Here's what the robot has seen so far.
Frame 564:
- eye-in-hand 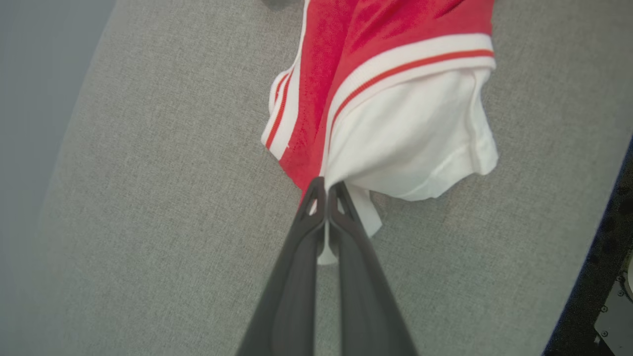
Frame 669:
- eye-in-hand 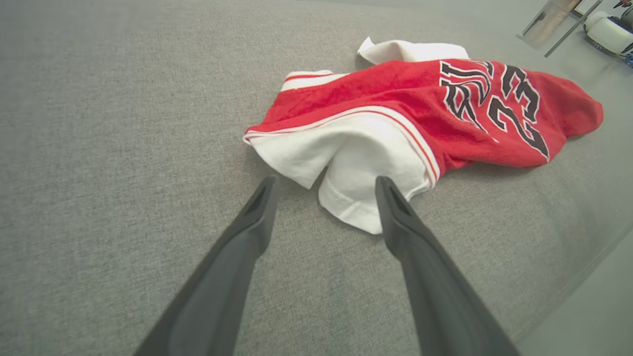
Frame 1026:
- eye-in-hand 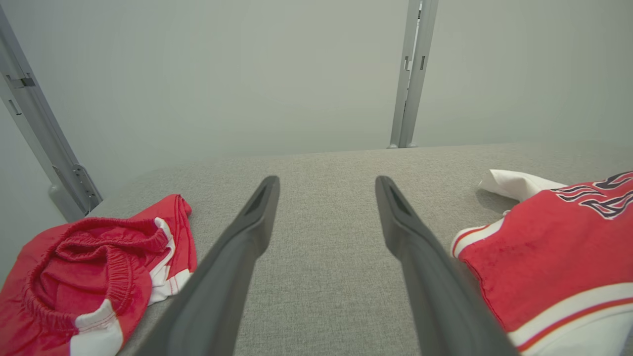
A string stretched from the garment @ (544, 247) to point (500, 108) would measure 28in.
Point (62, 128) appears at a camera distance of 25in.
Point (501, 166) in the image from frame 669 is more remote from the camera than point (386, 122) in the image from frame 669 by 4in.
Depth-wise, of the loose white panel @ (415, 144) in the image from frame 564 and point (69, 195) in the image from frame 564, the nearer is the loose white panel @ (415, 144) in the image from frame 564.
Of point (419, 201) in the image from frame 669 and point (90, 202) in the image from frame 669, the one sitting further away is point (419, 201) in the image from frame 669.
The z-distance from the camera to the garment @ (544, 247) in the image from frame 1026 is 7in.
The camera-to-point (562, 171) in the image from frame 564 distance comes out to 6in.
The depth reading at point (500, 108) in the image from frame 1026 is 29in.
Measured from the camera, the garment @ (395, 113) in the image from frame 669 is 6in away.
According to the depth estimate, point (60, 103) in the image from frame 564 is 10in from the camera.
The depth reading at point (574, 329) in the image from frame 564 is 6in.
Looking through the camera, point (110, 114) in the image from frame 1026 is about 25in away.
